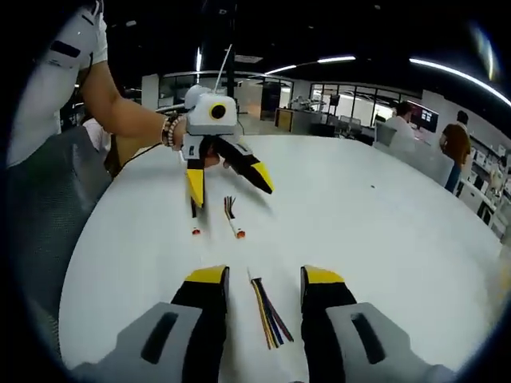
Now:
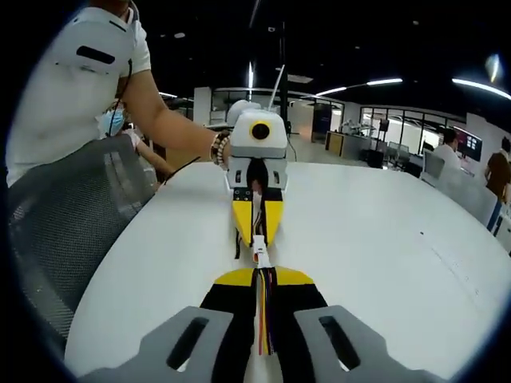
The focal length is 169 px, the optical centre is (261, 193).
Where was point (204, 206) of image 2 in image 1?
[159, 183]
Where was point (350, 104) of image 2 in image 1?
[299, 82]
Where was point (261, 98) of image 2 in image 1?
[208, 81]
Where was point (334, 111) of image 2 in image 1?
[283, 88]
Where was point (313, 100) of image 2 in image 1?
[261, 79]
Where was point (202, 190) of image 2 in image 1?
[156, 170]
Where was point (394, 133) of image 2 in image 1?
[345, 107]
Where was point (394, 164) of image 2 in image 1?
[345, 136]
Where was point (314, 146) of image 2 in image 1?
[264, 123]
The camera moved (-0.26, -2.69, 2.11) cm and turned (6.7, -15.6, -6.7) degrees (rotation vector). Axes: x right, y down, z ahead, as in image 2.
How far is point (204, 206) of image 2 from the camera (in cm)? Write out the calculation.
Match in image 1: (159, 183)
Lens distortion: too large to triangulate
Estimated depth ≈ 31.5 cm
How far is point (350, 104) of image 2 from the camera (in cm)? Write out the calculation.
Match in image 1: (299, 82)
Lens distortion: too large to triangulate
Estimated depth ≈ 489.6 cm
